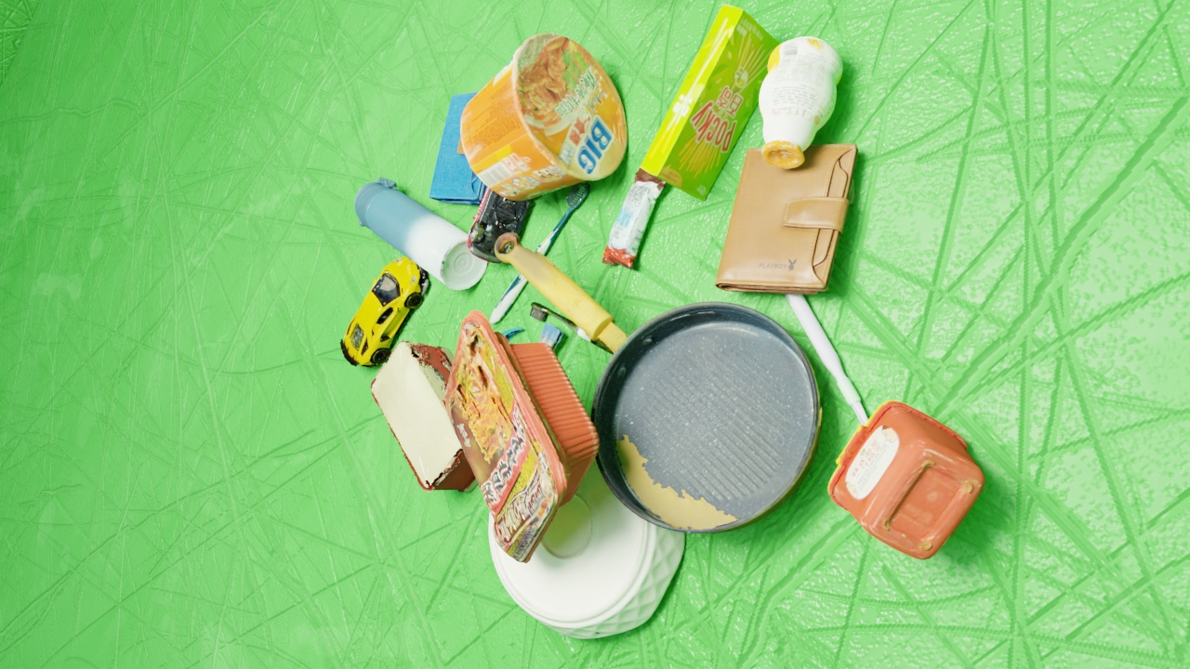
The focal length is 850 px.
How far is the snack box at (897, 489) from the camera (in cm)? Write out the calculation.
Edge pixels: (851, 438), (965, 516)
Physical span across the line of sight ≈ 9.8 cm
Span in the image = √((965 − 851)² + (516 − 438)²) = 138 px
Distance from the camera = focal length × physical span / span in the image = 850 × 9.8 / 138 = 60.4 cm
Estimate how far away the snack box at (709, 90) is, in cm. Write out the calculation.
Edge pixels: (756, 22), (672, 186)
Physical span across the line of sight ≈ 16.6 cm
Span in the image = √((756 − 672)² + (186 − 22)²) = 184 px
Distance from the camera = focal length × physical span / span in the image = 850 × 16.6 / 184 = 76.7 cm
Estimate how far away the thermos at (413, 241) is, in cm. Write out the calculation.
Edge pixels: (359, 189), (481, 277)
Physical span across the line of sight ≈ 18.1 cm
Span in the image = √((481 − 359)² + (277 − 189)²) = 150 px
Distance from the camera = focal length × physical span / span in the image = 850 × 18.1 / 150 = 102.6 cm
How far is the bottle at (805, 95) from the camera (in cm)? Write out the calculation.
Edge pixels: (814, 36), (781, 168)
Physical span across the line of sight ≈ 11.4 cm
Span in the image = √((814 − 781)² + (168 − 36)²) = 136 px
Distance from the camera = focal length × physical span / span in the image = 850 × 11.4 / 136 = 71.2 cm
